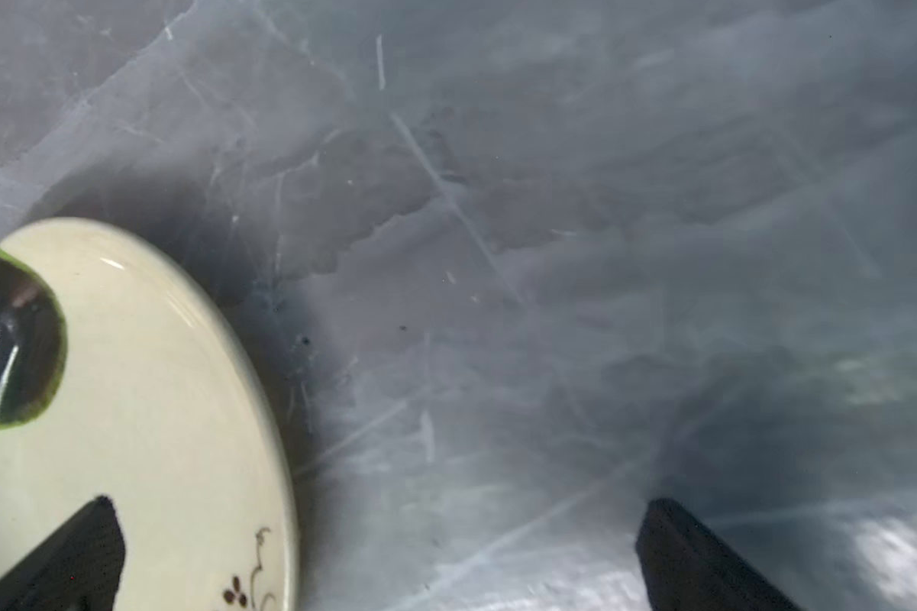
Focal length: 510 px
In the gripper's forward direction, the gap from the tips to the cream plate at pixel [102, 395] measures 6.7 cm.
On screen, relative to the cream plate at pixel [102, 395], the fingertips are lower.
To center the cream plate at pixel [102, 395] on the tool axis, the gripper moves 9.1 cm left and 3.2 cm down.
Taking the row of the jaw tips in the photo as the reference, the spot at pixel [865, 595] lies below it.
